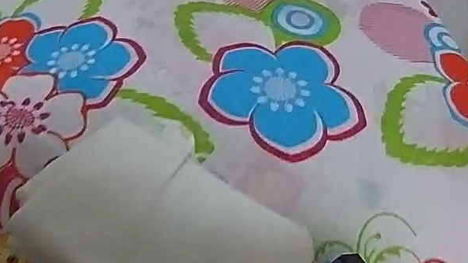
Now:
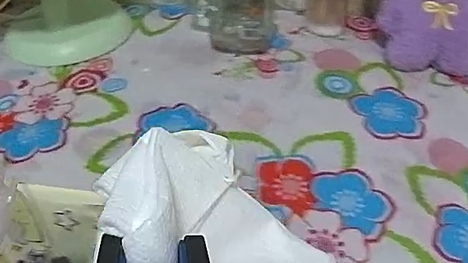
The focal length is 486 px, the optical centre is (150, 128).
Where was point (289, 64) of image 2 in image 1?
out of view
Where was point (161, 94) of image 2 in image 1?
out of view
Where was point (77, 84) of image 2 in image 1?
out of view
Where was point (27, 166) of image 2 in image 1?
out of view
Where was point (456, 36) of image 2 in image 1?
out of view
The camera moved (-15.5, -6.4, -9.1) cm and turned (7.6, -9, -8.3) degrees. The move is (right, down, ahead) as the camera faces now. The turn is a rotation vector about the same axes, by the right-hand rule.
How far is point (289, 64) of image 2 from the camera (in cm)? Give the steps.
Same point in image 1: out of view, so can't triangulate
Depth ≈ 52.9 cm
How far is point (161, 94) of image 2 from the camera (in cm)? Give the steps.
Same point in image 1: out of view, so can't triangulate
Depth ≈ 50.2 cm
